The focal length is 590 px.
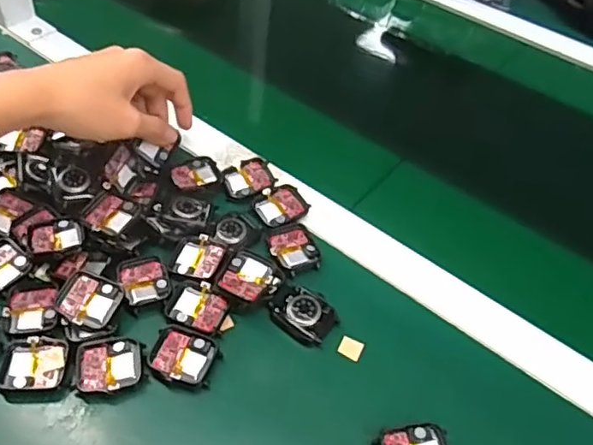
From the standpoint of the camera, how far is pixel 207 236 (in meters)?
0.469

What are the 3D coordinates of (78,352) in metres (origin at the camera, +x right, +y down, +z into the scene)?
(-0.150, 0.089, 0.401)

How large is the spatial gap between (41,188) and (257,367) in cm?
23.2

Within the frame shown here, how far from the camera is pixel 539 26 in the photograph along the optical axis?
77.7 cm

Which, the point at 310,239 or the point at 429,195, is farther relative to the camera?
the point at 429,195

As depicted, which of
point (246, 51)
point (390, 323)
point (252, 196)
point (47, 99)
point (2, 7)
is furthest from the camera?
point (246, 51)

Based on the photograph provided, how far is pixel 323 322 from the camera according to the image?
43.6 centimetres

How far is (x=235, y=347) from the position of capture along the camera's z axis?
0.422m

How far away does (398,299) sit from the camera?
461mm

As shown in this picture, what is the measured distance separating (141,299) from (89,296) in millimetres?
37

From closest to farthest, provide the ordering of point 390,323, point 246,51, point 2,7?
1. point 390,323
2. point 2,7
3. point 246,51

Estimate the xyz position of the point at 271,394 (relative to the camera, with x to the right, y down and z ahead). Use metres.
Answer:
(-0.018, 0.118, 0.407)

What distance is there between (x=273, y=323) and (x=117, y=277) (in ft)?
0.401

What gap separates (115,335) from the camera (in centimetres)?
41.2

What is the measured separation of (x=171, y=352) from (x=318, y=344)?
10.4 centimetres

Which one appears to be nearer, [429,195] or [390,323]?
[390,323]

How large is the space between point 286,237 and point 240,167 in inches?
3.41

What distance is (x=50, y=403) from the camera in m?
0.387

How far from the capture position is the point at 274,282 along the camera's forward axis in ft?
1.483

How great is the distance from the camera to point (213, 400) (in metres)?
0.402

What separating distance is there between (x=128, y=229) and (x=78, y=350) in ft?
0.332

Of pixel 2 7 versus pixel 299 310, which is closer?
pixel 299 310

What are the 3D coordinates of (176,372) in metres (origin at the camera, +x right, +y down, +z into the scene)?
(-0.081, 0.101, 0.397)
